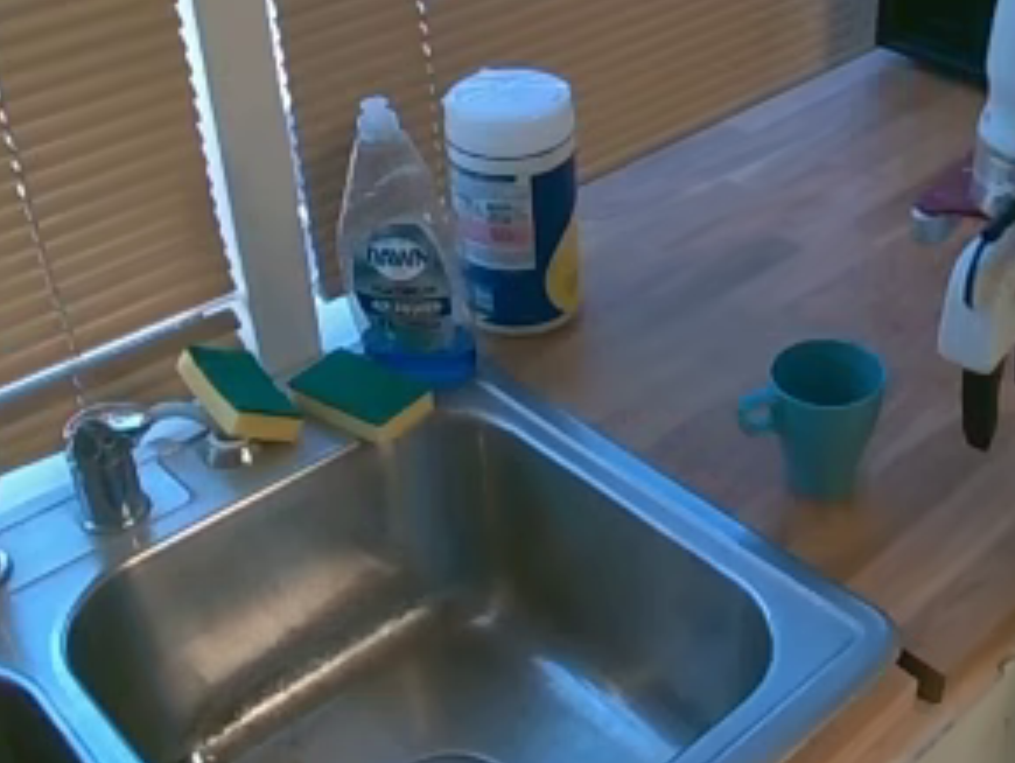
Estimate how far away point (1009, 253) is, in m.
0.857
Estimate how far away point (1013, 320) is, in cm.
88.8
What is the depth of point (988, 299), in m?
0.852
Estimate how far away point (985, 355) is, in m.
0.868
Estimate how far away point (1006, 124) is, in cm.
85.9
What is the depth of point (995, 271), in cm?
84.9
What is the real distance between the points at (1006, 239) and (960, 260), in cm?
3.4
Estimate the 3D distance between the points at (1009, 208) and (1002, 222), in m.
0.015
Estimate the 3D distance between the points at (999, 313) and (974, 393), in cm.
10.0
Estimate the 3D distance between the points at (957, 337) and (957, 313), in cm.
1.7
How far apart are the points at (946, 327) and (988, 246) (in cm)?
5.9
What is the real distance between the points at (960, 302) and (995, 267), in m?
0.031
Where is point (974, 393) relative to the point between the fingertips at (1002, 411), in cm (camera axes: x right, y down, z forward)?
-3.5, -1.9, -6.1
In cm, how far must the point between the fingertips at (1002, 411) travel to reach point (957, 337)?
15.6
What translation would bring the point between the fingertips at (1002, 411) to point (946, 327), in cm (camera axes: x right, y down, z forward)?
-6.8, -6.7, -12.6
